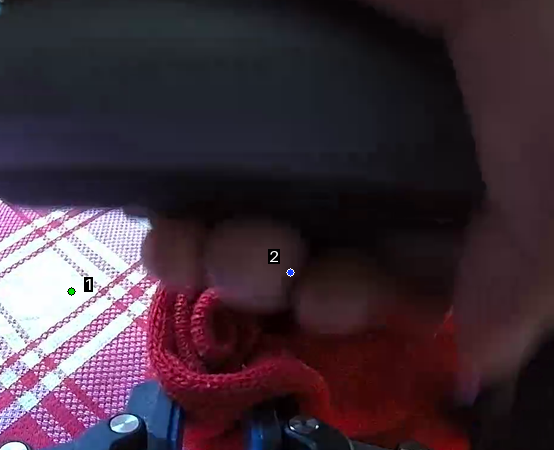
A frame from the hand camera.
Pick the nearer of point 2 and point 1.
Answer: Point 2 is closer to the camera.
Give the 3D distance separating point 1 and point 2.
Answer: Looks like 15 centimetres.
